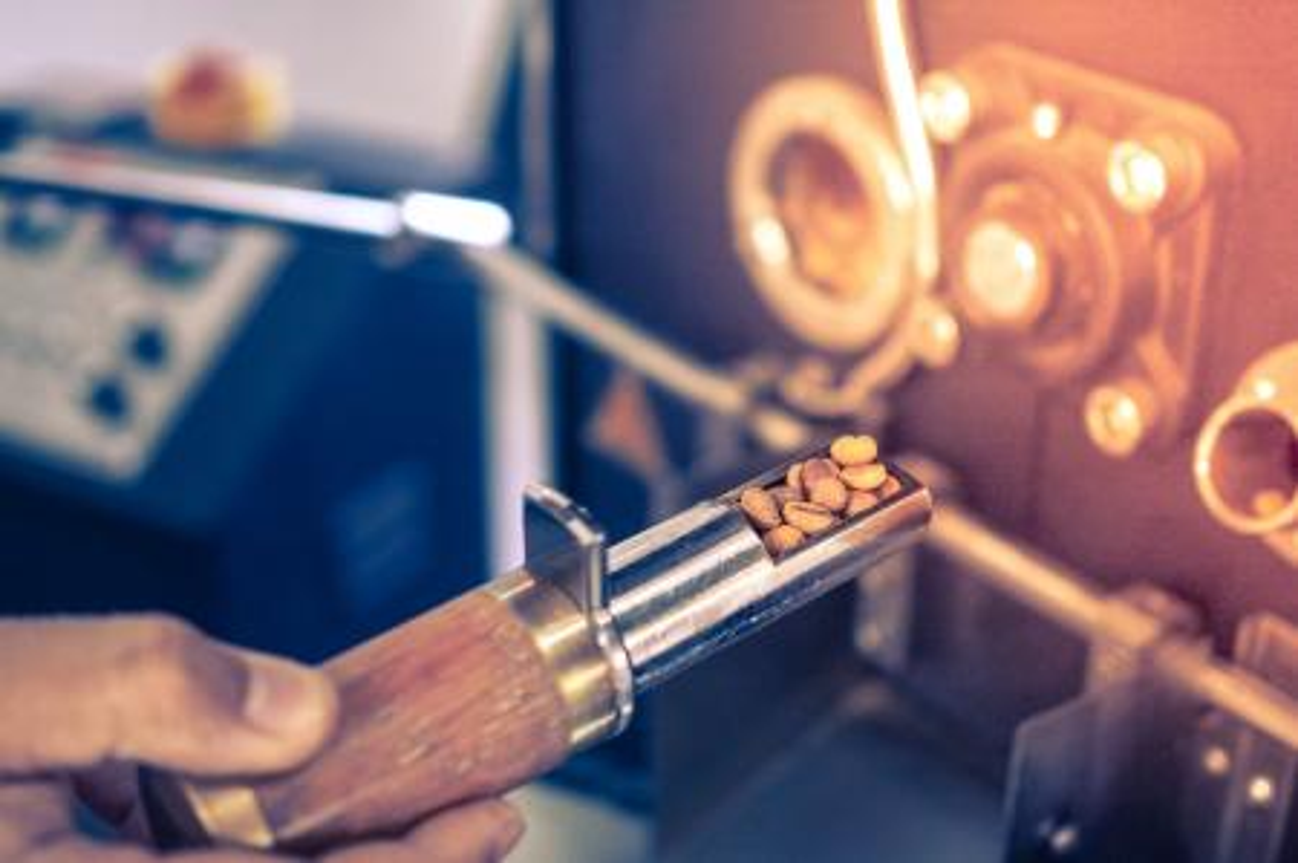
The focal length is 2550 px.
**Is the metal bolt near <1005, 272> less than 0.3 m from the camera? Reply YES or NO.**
NO

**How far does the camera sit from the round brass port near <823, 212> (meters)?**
about 0.818 m

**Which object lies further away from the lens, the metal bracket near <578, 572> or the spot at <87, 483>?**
the spot at <87, 483>

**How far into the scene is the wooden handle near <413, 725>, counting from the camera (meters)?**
about 0.592 m

